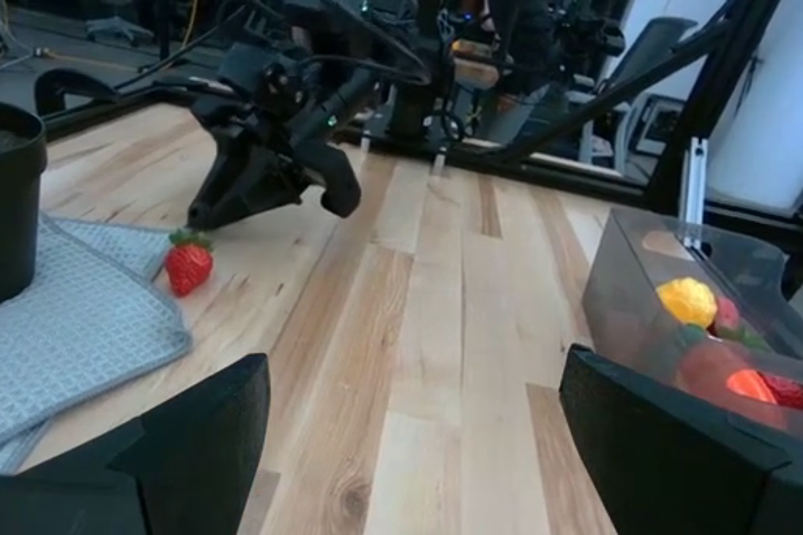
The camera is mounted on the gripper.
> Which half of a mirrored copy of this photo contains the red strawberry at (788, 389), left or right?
Left.
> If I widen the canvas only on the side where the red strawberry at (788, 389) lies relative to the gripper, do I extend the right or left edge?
Right.
